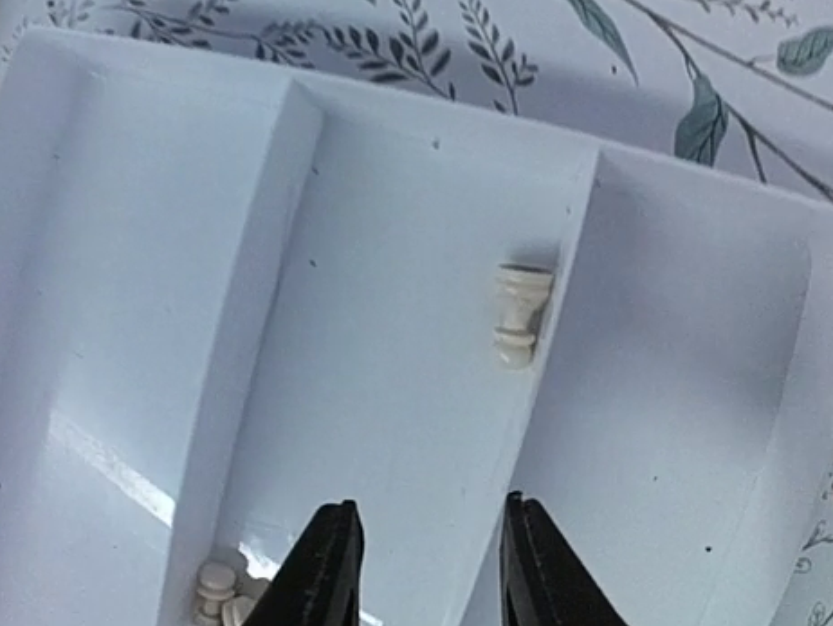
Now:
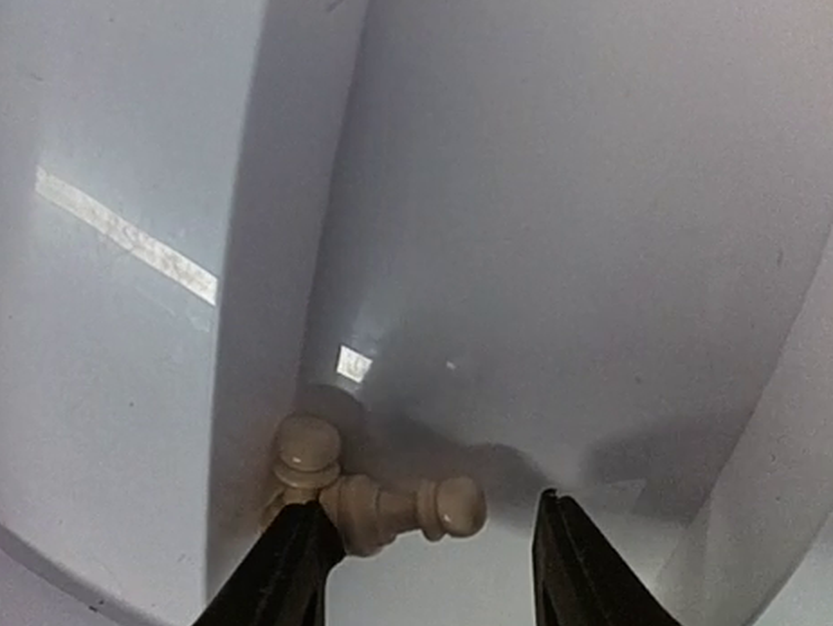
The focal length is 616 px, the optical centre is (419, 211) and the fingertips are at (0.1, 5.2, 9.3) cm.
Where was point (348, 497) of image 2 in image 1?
[234, 608]
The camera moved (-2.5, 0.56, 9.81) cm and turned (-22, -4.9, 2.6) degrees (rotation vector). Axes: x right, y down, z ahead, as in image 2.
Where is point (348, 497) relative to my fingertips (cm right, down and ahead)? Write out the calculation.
In image 1: (234, 608)
Lens distortion: too large to triangulate
Depth by eye: about 10.0 cm
Right of the camera: about -1.2 cm
Down from the camera: about 5.0 cm
From the fingertips = (right, down, depth) - fingertips = (-1.2, 5.0, 10.0) - (0.1, 5.2, 9.3) = (-1.3, -0.2, 0.7) cm
If I closed now, would that point be between the fingertips? maybe
